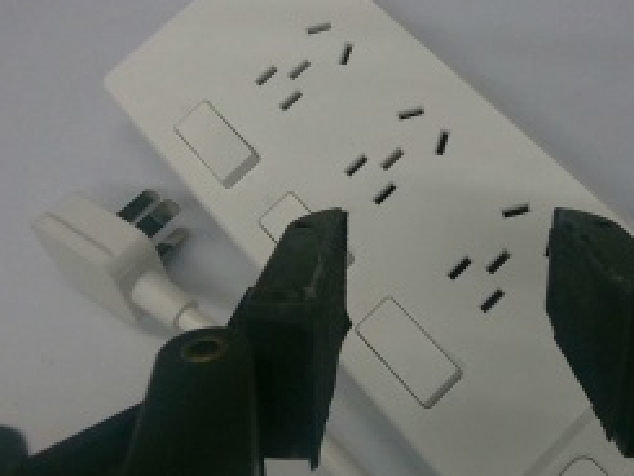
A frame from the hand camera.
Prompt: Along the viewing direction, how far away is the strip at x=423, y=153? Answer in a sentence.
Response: The estimated depth of the strip at x=423, y=153 from the camera is 6.5in.

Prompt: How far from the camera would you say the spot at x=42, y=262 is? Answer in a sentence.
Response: From the viewpoint of this photo, the spot at x=42, y=262 is 8.5in away.

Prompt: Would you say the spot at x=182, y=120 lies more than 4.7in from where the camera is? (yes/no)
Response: Yes

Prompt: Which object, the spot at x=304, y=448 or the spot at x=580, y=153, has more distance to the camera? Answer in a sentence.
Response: Of the spot at x=304, y=448 and the spot at x=580, y=153, the one sitting further away is the spot at x=580, y=153.

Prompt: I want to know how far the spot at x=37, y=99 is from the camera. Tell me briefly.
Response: The spot at x=37, y=99 sits 9.2in from the camera.

